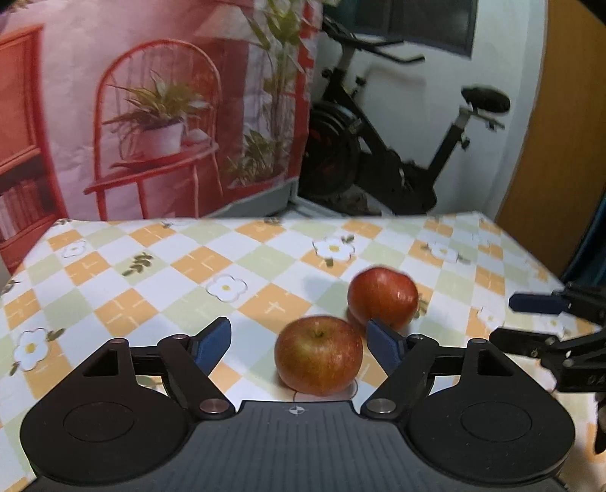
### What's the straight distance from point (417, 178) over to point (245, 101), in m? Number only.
0.767

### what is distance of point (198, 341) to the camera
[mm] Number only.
101

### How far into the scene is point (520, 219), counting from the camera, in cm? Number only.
67.3

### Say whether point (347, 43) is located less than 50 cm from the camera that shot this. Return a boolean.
false

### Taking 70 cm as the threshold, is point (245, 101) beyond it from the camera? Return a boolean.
true

